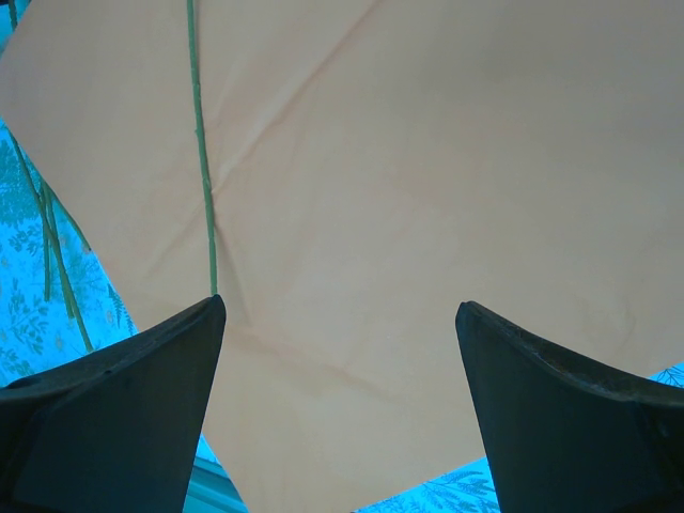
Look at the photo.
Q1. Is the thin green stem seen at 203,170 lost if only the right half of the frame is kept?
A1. Yes

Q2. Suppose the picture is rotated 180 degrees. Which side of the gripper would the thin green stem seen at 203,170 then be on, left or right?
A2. Right

